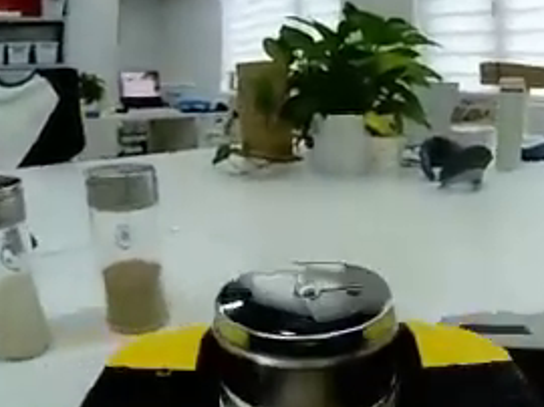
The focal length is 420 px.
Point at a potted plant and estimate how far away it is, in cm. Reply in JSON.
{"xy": [359, 69], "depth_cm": 82.0}
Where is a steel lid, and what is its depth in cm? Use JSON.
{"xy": [309, 311], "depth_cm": 8.9}
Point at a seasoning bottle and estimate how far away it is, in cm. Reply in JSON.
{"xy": [121, 190], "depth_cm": 26.7}
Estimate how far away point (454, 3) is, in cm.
239.1
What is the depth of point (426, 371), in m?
0.08
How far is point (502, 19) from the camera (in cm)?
217.5
